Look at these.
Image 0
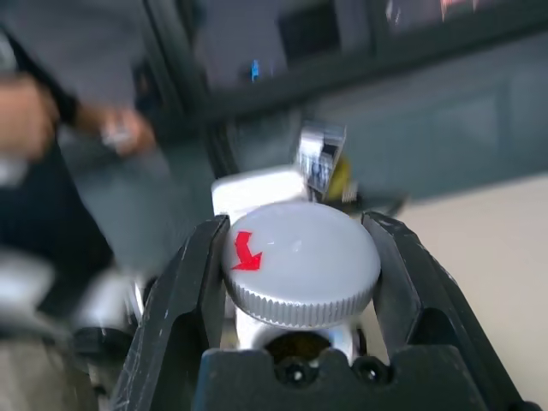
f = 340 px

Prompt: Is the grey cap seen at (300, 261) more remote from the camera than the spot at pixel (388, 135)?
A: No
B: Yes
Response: A

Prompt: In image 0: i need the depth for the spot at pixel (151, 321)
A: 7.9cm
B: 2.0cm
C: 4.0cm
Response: A

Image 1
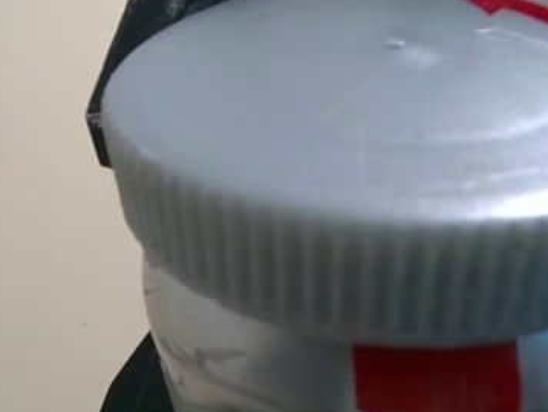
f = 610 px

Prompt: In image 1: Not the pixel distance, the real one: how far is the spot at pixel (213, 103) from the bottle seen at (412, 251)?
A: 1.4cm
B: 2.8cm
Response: B

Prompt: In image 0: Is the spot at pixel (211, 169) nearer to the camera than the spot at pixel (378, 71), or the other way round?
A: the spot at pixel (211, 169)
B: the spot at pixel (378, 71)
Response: B

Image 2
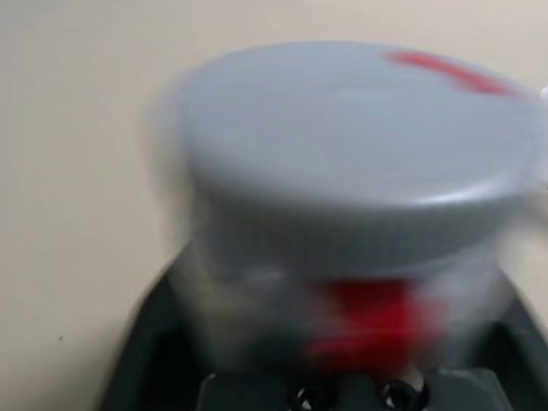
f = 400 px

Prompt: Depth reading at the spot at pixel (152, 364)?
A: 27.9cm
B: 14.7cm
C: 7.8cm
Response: C

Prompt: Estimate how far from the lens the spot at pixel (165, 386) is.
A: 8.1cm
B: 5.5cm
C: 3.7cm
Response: A

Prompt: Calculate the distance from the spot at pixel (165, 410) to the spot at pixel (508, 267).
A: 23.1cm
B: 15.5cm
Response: B

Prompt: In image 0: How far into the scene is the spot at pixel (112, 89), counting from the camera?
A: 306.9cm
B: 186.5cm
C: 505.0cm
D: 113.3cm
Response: D

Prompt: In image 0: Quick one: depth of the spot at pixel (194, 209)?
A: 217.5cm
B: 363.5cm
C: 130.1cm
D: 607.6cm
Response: C

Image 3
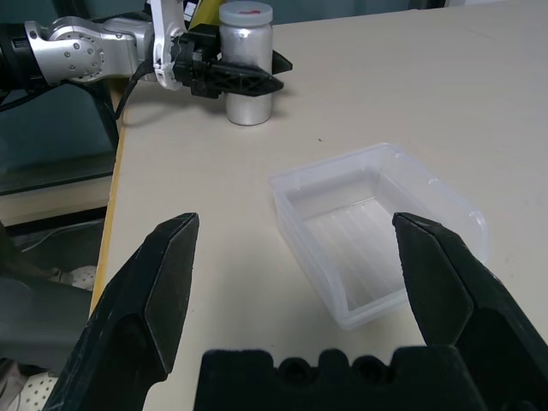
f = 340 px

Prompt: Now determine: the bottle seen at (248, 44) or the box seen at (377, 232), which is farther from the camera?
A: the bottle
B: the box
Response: A

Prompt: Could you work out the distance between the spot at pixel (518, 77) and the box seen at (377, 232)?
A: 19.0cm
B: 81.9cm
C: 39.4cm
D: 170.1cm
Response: C

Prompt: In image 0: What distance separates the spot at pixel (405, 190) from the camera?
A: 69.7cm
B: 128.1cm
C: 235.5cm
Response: B

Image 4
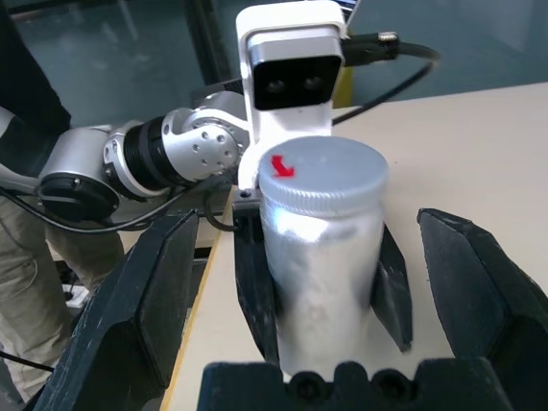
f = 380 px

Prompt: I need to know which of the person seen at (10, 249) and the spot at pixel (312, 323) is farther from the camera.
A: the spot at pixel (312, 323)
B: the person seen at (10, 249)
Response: B

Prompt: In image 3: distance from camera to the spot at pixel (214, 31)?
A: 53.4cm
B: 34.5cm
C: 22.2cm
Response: B

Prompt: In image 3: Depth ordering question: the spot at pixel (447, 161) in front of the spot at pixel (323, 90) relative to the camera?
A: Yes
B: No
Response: A

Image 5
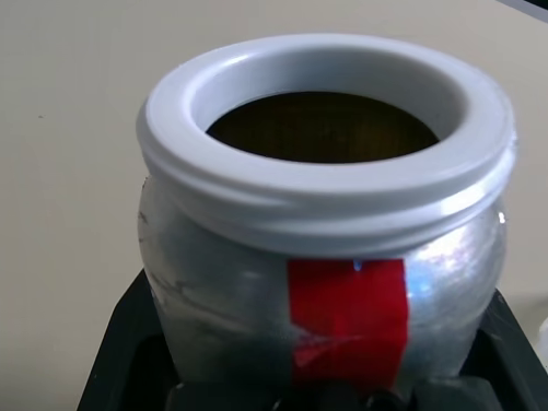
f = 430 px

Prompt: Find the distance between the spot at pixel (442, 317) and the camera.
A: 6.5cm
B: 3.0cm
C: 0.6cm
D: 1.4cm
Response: A

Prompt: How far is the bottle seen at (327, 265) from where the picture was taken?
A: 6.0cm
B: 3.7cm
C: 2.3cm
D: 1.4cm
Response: A

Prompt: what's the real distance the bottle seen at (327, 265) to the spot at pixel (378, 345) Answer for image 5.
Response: 1.4cm

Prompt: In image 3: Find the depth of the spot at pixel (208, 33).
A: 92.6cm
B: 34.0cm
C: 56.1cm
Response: B

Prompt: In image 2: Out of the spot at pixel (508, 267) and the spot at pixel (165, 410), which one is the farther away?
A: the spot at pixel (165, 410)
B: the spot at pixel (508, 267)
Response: B

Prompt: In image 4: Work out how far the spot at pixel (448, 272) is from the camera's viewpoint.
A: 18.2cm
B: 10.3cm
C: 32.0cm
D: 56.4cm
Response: B

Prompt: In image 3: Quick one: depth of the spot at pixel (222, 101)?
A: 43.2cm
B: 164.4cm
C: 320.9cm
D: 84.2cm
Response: A

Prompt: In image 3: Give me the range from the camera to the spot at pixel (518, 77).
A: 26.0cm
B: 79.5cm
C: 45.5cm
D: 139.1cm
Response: C

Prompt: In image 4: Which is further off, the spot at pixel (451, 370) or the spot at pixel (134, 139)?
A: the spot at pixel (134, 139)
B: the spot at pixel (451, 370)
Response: A

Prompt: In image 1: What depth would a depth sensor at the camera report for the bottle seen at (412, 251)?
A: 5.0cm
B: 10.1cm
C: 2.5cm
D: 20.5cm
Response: A

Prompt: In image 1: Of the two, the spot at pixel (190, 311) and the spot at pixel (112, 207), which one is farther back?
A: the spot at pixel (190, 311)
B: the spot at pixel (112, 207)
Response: B

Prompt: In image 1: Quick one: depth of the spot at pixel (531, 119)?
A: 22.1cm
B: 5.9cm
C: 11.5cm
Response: B

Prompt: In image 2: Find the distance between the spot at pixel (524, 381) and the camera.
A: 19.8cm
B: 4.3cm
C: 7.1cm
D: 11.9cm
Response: C

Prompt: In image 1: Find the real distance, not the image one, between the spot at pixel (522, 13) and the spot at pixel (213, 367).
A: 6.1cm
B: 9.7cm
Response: A

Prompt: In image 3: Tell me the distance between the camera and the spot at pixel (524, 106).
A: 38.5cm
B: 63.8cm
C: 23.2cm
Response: A

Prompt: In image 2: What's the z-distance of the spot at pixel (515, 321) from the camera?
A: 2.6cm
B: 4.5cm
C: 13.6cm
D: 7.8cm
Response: D

